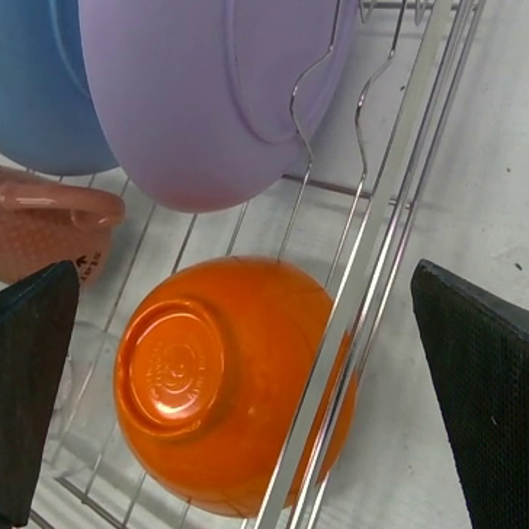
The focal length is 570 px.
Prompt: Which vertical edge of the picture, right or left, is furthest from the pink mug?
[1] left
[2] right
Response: [2] right

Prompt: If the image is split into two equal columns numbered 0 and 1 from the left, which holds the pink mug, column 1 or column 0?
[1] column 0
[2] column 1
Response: [1] column 0

